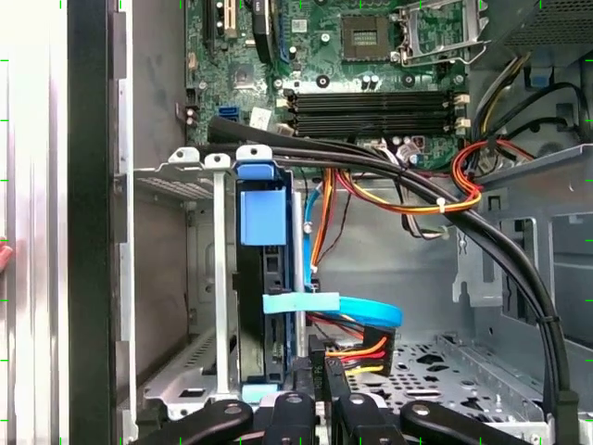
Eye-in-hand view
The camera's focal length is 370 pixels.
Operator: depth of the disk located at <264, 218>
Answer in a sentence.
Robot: That's 17.7 cm.
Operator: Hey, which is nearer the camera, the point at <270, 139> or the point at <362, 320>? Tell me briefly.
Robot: the point at <362, 320>
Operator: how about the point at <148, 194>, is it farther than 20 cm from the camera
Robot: Yes.
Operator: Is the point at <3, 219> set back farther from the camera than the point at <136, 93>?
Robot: Yes.
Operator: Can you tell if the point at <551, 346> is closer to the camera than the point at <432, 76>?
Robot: Yes.
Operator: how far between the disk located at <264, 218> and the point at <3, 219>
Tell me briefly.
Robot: 30.6 cm or so.
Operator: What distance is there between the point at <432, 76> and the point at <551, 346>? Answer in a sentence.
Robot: My estimate is 23.4 cm.
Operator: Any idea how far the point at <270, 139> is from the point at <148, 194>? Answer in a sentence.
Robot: The distance is about 9.1 cm.
